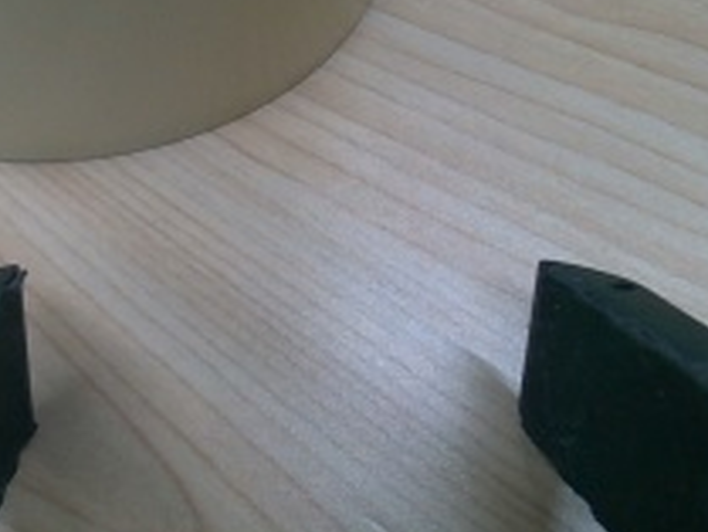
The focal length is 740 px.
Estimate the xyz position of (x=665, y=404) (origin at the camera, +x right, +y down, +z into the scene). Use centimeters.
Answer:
(2.7, 1.2, 7.3)

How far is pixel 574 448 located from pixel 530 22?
0.10 metres

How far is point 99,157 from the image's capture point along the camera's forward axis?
120 millimetres

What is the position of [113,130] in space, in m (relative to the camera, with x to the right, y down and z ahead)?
(-0.039, -0.022, 0.116)

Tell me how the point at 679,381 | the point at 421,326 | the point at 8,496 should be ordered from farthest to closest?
the point at 421,326 → the point at 8,496 → the point at 679,381

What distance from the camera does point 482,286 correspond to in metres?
0.12

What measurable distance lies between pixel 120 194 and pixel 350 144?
0.134ft

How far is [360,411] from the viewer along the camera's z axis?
0.11 m

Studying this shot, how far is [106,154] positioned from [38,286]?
0.03 metres

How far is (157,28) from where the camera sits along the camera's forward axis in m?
0.10

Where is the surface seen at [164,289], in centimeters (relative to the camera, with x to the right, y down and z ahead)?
(-2.9, 0.4, 11.1)

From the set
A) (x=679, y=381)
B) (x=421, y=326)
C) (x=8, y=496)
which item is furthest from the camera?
(x=421, y=326)

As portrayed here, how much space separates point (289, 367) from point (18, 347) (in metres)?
0.04

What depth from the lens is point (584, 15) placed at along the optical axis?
0.15m

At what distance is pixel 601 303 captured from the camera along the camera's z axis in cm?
8.2

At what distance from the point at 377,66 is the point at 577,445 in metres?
0.08

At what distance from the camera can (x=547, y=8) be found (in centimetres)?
15.4

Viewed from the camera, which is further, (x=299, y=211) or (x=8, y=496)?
(x=299, y=211)

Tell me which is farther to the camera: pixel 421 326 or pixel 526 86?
pixel 526 86

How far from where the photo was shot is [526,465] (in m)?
0.11

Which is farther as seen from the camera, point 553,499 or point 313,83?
point 313,83

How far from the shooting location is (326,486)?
101mm
